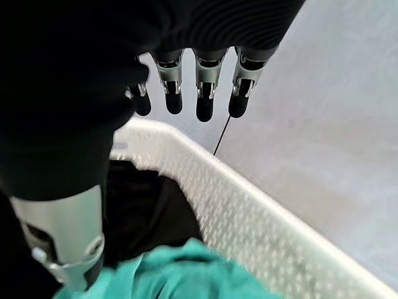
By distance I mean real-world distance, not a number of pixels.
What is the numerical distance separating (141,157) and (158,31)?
0.334 metres

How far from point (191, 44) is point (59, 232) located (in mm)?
80

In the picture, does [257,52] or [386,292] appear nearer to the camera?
[257,52]

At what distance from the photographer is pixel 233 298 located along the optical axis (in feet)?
0.496

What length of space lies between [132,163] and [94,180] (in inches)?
11.70

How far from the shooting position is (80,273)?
0.244 feet

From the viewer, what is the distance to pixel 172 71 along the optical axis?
0.149m

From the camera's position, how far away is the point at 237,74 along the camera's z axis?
13.7cm

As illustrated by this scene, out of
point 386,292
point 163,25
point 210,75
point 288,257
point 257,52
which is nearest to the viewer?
point 163,25

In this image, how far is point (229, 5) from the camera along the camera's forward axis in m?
0.070

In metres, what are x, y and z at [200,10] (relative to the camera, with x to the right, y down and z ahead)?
(0.000, -0.043, 0.069)

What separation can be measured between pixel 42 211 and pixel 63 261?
0.87 inches

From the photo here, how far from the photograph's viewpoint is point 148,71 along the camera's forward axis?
0.232 ft

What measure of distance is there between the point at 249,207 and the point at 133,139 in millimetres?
214

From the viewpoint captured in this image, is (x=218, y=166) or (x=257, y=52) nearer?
(x=257, y=52)

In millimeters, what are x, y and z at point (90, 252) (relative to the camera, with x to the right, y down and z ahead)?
(-40, 38, 74)

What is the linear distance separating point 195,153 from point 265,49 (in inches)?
11.27

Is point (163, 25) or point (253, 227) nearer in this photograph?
point (163, 25)

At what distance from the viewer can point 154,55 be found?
133 mm

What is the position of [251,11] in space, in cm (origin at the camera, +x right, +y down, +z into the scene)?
(1.7, -4.5, 7.3)

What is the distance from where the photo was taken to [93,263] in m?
0.077

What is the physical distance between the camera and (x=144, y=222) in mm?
250

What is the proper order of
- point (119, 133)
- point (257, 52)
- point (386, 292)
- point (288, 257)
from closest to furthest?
point (257, 52)
point (386, 292)
point (288, 257)
point (119, 133)
